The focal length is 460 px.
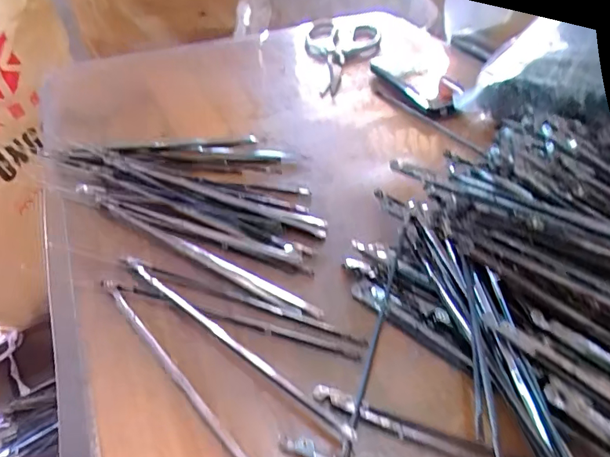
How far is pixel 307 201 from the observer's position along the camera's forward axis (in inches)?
14.11

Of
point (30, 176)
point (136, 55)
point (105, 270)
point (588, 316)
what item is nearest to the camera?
point (588, 316)

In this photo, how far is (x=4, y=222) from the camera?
0.750 meters

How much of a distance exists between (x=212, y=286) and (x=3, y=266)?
67.6 cm

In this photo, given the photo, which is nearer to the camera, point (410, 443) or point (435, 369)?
point (410, 443)

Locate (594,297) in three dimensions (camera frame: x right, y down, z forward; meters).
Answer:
(0.152, 0.036, 0.243)

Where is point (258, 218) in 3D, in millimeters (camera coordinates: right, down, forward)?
(-34, -7, 333)

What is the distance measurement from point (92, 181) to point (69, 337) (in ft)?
0.488

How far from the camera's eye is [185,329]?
0.267 m

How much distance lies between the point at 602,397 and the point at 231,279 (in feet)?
0.676

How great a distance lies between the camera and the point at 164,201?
1.131 feet

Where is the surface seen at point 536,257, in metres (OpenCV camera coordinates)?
(0.129, 0.016, 0.258)

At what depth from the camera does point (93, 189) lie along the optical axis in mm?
359

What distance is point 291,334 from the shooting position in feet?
0.870

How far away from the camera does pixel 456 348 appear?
253 mm

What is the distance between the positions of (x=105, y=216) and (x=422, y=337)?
242mm

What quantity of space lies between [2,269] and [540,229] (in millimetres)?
842

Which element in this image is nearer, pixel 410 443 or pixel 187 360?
pixel 410 443

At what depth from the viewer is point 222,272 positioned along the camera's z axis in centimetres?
29.8

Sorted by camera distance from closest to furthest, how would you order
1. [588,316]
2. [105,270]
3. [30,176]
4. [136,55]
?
[588,316]
[105,270]
[136,55]
[30,176]

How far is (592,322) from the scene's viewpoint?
0.237 meters

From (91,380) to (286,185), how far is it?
0.639 ft
